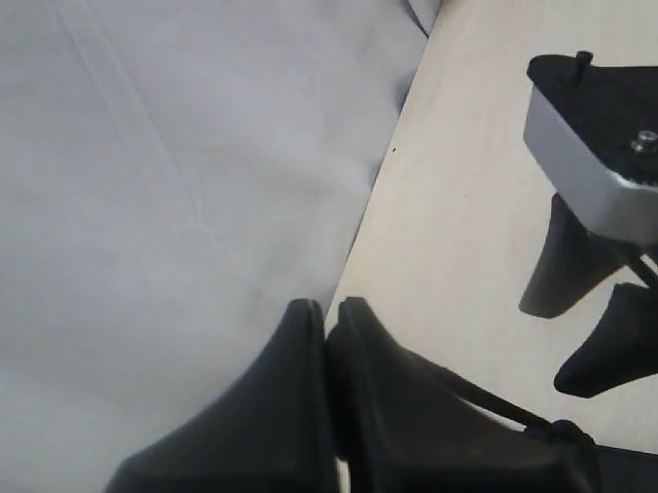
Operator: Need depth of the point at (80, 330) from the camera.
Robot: 480 mm
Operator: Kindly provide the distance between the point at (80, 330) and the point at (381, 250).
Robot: 379 mm
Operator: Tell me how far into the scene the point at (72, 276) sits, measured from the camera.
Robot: 477 mm
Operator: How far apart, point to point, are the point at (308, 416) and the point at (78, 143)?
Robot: 493 mm
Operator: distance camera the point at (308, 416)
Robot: 68 mm
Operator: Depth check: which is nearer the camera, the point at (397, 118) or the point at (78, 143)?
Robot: The point at (78, 143)
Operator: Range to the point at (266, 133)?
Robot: 651 mm
